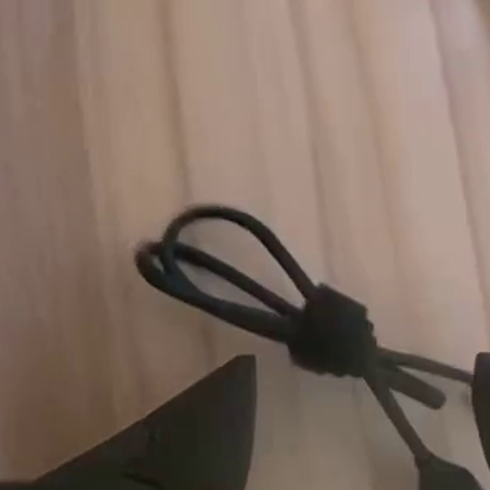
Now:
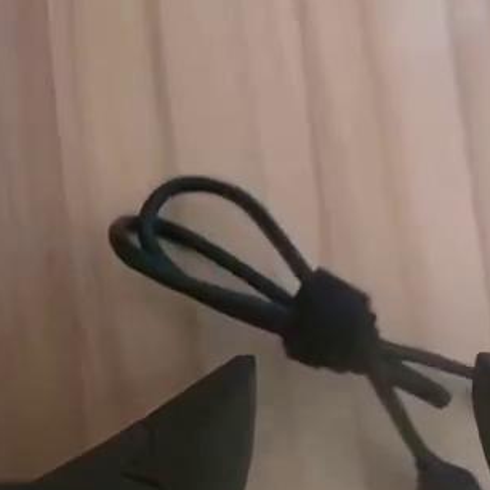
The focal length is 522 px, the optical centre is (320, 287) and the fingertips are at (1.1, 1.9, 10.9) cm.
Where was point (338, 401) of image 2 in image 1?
[341, 403]
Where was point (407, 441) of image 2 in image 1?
[405, 439]
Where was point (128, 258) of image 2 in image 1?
[152, 279]
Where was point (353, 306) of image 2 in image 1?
[353, 317]
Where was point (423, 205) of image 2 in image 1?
[419, 223]
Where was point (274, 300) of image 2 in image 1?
[282, 313]
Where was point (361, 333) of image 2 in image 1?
[359, 341]
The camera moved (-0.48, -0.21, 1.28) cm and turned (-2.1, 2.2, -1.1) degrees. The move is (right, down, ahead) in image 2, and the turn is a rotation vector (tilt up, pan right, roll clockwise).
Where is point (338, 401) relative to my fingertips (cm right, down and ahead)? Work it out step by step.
Same point in image 1: (341, 403)
Lens distortion: small
Corrected for the turn = (341, 403) rotated by (2.1, -2.2, 1.1) degrees = (319, 383)
Shift in x = 319 - 338 = -19 px
Pixels from centre = 319 - 320 = -1 px
Depth = (focal length × move right - pixels from centre × move ahead) / shift = (522 × (-0.48) - (-1) × 1.28) / (-19) = (-250.56 - (-1.28)) / (-19) = -249.28 / (-19) = 13.1 cm
Right of the camera = (x - centre x) × depth / focal length = (338 - 320) × 13.1 / 522 = 0.5 cm
Down from the camera = (y - centre y) × depth / focal length = (401 - 287) × 13.1 / 522 = 2.9 cm
Offset = (right, down, depth) - fingertips = (0.5, 2.9, 13.1) - (1.1, 1.9, 10.9) = (-0.6, 1.0, 2.2) cm
Between the fingers? no
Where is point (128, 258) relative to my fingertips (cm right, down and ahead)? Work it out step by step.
Same point in image 1: (152, 279)
Lens distortion: small
Corrected for the turn = (152, 279) rotated by (2.1, -2.2, 1.1) degrees = (130, 256)
Shift in x = 130 - 128 = 2 px, too small to triangulate
Estimated depth ≈ 10.7 cm
Right of the camera = (x - centre x) × depth / focal length = (128 - 320) × 10.7 / 522 = -3.9 cm
Down from the camera = (y - centre y) × depth / focal length = (258 - 287) × 10.7 / 522 = -0.6 cm
Offset = (right, down, depth) - fingertips = (-3.9, -0.6, 10.7) - (1.1, 1.9, 10.9) = (-5.0, -2.5, -0.2) cm
Between the fingers? no
